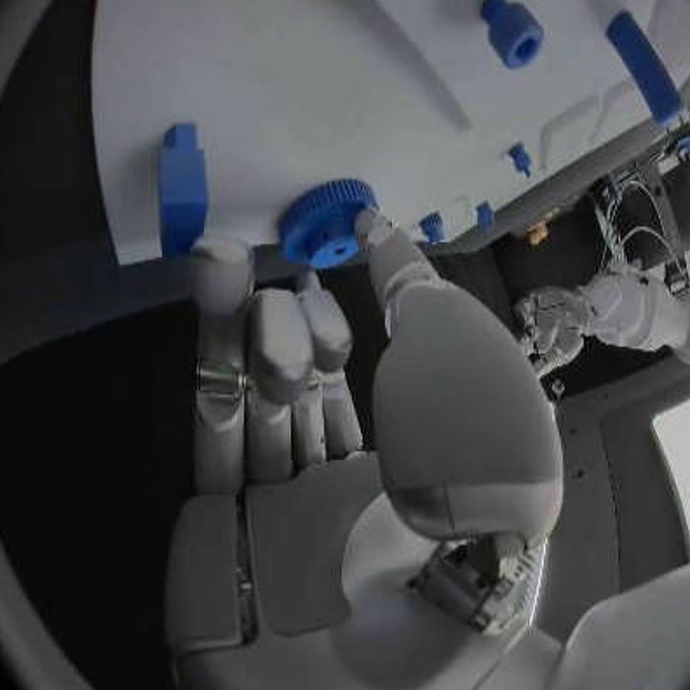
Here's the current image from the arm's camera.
The surface at (279, 143) appears at a camera distance of 7.0 cm.
Taking depth into account, the blue block at (183, 189) and the surface at (258, 216) are 6.5 cm apart.
Depth comparison of the surface at (509, 101) and the blue block at (183, 189): the farther is the surface at (509, 101).
The surface at (258, 216) lies at roughly 10.4 cm from the camera.
The z-distance from the camera to the surface at (509, 138) is 10.6 cm.
